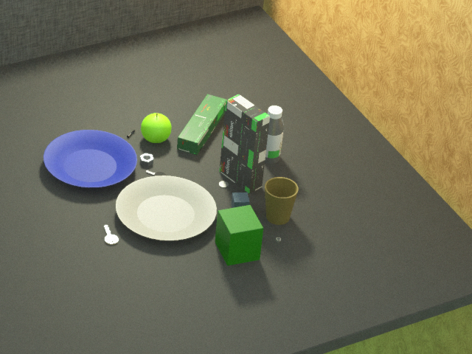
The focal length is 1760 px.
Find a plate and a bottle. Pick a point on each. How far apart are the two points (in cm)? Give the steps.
Plate: at (166, 208), depth ≈ 364.3 cm
Bottle: at (274, 135), depth ≈ 374.7 cm
Offset in the image plane ≈ 27.3 cm
Depth offset = 374.7 - 364.3 = 10.4 cm
Straight-line distance = √(offset in the image plane² + depth offset²) = √(27.3² + 10.4²) = 29.2 cm
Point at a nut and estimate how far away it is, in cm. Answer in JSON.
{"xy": [146, 159], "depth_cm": 376.9}
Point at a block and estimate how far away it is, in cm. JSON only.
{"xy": [240, 199], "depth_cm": 364.1}
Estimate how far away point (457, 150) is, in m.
3.687
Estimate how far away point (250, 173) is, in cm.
367.6
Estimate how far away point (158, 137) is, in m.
3.786
